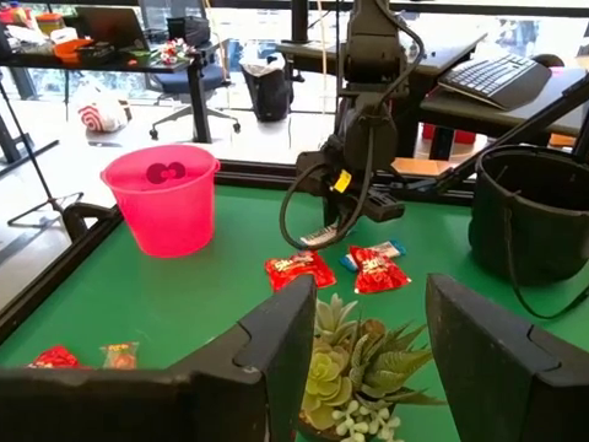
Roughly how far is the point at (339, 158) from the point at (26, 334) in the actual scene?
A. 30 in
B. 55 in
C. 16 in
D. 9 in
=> C
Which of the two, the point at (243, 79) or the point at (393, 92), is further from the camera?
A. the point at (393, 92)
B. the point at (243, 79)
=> B
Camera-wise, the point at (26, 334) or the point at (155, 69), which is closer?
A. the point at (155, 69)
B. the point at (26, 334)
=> B
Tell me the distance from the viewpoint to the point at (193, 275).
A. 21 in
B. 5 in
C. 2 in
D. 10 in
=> A
